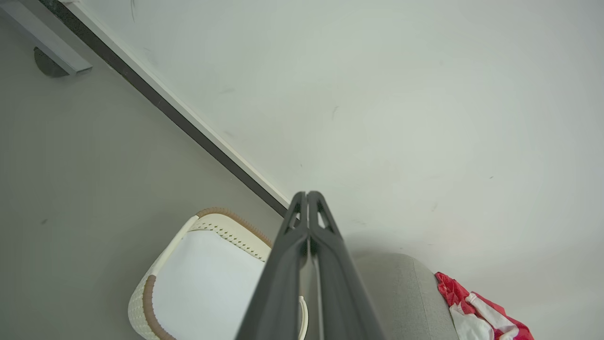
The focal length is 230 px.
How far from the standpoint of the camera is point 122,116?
534mm

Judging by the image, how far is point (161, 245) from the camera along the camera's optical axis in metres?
0.475

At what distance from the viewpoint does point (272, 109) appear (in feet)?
1.923

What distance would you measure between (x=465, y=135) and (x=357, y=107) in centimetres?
27.2

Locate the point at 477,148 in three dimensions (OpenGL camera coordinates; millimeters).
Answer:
(439, 80, -565)

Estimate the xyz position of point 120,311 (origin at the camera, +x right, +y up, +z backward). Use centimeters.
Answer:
(-30.8, -22.3, -37.7)

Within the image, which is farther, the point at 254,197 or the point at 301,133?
the point at 254,197

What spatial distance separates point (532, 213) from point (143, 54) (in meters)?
1.146

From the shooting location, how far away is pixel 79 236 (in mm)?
379

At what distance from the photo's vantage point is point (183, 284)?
1.329 feet

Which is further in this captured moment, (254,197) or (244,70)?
(254,197)

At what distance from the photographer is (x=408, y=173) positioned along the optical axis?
2.094 ft

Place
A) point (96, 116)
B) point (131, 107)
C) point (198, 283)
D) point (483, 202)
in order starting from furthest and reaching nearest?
point (483, 202) → point (131, 107) → point (96, 116) → point (198, 283)

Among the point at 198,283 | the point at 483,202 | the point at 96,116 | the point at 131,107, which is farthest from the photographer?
the point at 483,202

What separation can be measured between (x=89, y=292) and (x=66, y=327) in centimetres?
5.4

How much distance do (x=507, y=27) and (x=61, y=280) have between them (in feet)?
2.918

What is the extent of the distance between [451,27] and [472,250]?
70.6 cm

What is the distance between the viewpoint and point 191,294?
408mm

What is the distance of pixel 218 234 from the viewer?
19.48 inches

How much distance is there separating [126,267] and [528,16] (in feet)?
2.870

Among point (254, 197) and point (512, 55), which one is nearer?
point (512, 55)

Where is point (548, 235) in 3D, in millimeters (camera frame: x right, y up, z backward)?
(778, -176, -691)

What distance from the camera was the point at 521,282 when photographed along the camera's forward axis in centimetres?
83.7
